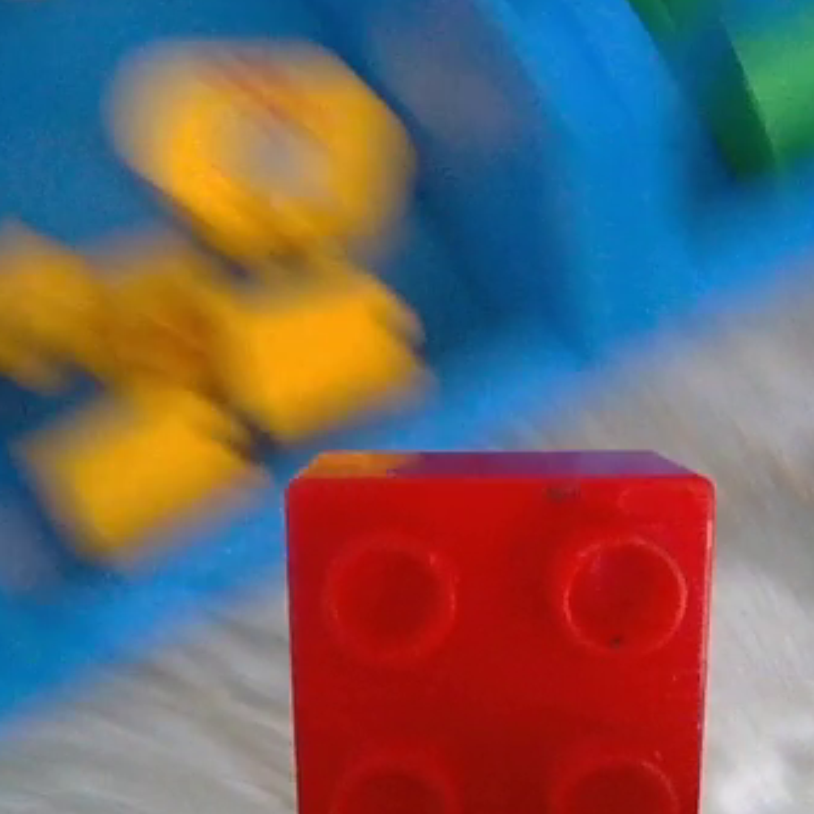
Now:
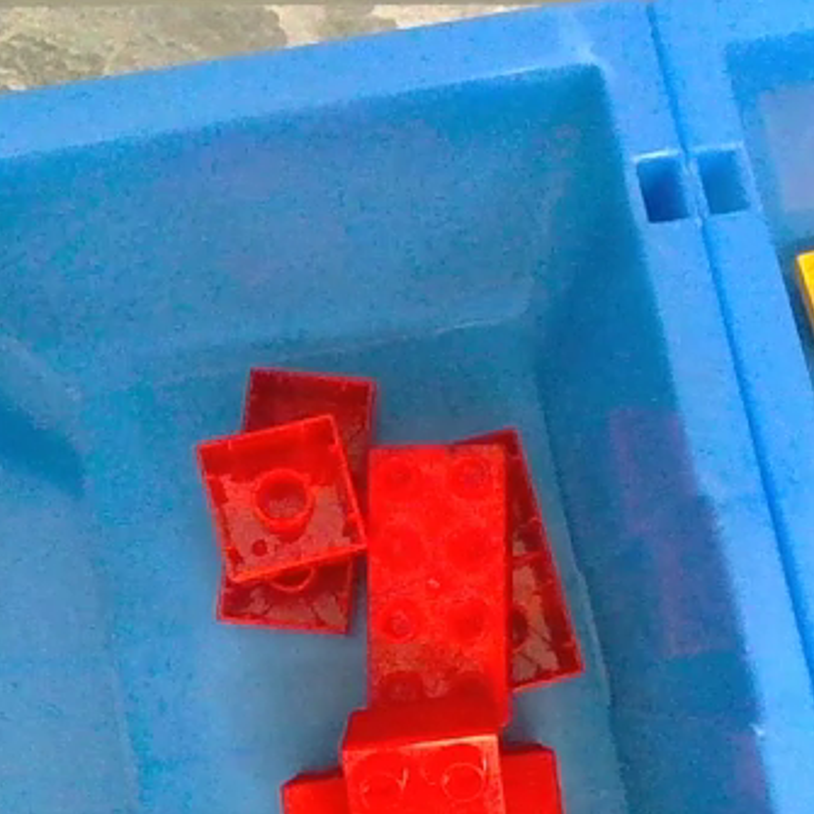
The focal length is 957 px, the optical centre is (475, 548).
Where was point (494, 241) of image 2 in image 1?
out of view
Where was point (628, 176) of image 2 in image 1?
out of view
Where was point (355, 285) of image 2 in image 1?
out of view
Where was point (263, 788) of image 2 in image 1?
out of view
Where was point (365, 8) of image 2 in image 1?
out of view
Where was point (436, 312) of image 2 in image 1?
out of view
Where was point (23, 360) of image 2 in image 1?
out of view
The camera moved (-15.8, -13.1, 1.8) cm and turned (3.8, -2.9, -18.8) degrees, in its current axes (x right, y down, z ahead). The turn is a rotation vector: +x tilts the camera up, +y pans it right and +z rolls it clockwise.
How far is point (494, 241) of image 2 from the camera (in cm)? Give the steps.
In image 1: out of view, so can't triangulate
Depth ≈ 22.0 cm
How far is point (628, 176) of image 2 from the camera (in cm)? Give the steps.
In image 1: out of view, so can't triangulate
Depth ≈ 16.0 cm
